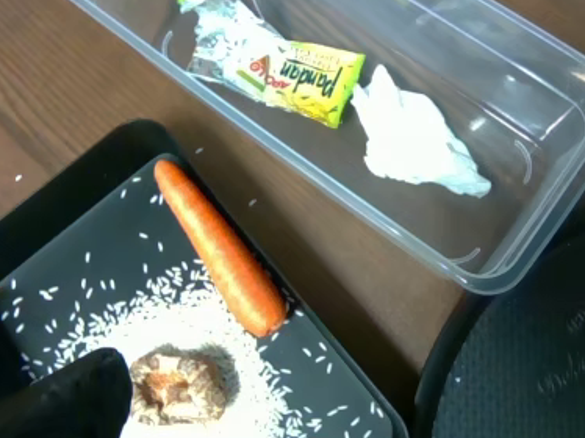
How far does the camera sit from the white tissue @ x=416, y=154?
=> 31.2 cm.
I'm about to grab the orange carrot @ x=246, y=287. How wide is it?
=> 2.5 cm.
